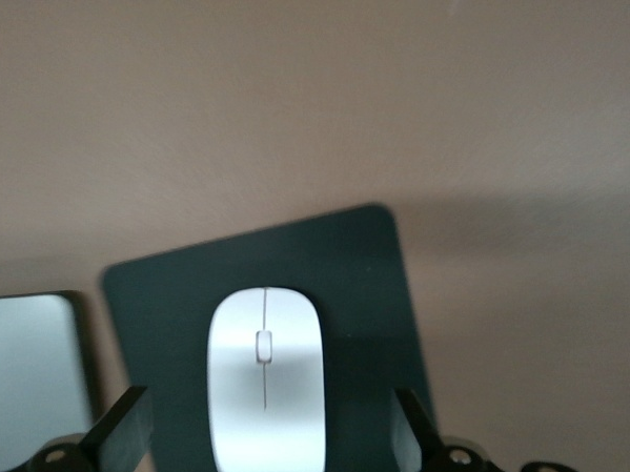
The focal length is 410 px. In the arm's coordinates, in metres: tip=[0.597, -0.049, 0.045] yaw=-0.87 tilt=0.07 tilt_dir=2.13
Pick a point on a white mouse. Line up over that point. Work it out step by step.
White mouse: pixel (265, 388)
Where the gripper would land: (280, 378)
Offset right in the image ≈ -0.008 m
Offset up in the image ≈ -0.005 m
Image right, in the arm's axes = (cos(yaw), sin(yaw)) = (cos(-0.87), sin(-0.87)) = (0.645, -0.764)
Image up, in the arm's axes = (-sin(yaw), cos(yaw)) = (0.764, 0.645)
Move = offset right × image right + offset up × image up = -0.008 × (0.645, -0.764) + (-0.005) × (0.764, 0.645) = (-0.009, 0.003) m
Target = tip + move = (0.597, -0.049) + (-0.009, 0.003) = (0.588, -0.046) m
Distance to move = √((-0.009)² + 0.003²) = 0.009 m
Lined up to begin with (within 0.02 m)? 0.009 < 0.02, so yes
